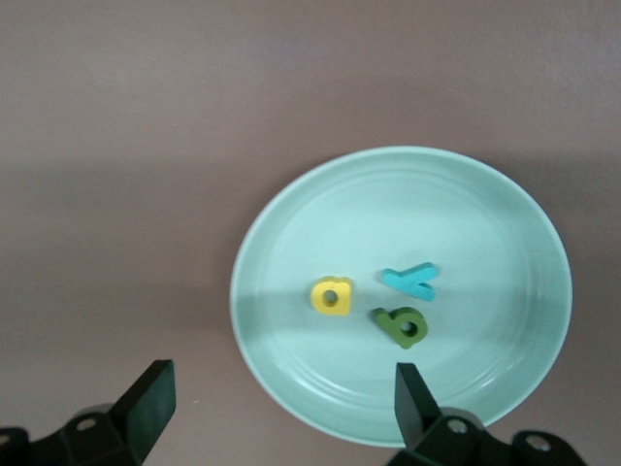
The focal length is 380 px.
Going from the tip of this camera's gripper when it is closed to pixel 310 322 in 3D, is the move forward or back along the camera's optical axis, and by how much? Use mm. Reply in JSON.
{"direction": "forward", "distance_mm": 89}

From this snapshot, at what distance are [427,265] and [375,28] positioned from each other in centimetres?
13.9

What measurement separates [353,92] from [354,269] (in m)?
0.106

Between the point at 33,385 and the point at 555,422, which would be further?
the point at 33,385

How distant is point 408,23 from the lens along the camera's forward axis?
0.201 m

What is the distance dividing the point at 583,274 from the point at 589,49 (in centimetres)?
12.8

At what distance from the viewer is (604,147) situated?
209 millimetres

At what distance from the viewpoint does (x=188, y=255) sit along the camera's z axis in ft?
0.832

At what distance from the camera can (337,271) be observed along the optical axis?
241mm

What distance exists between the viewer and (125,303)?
0.270 metres

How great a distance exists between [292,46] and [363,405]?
23.6 cm

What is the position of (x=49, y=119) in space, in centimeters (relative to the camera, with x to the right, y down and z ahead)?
(-16.7, -7.3, 23.6)

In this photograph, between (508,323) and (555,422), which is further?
(555,422)

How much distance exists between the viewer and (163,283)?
0.262 m

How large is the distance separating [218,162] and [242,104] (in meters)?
0.038

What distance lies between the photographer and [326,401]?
0.262m

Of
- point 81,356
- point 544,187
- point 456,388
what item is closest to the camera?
point 544,187

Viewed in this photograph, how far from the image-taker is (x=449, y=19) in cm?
19.8

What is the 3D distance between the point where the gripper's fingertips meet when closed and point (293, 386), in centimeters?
10.6

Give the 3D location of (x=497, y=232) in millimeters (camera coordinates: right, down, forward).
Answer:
(108, -1, 219)

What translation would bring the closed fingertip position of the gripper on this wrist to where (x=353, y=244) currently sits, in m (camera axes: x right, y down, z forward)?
(0.036, -0.054, 0.071)

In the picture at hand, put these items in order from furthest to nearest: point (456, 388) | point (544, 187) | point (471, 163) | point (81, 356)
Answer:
1. point (81, 356)
2. point (456, 388)
3. point (544, 187)
4. point (471, 163)

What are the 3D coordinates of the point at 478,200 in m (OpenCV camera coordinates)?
(0.095, -0.019, 0.213)

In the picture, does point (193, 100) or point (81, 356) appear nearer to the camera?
point (193, 100)

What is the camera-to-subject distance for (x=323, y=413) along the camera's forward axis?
260 millimetres

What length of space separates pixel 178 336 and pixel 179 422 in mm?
80

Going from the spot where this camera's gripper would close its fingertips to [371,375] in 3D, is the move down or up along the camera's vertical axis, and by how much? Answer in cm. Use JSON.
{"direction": "down", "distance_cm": 3.8}
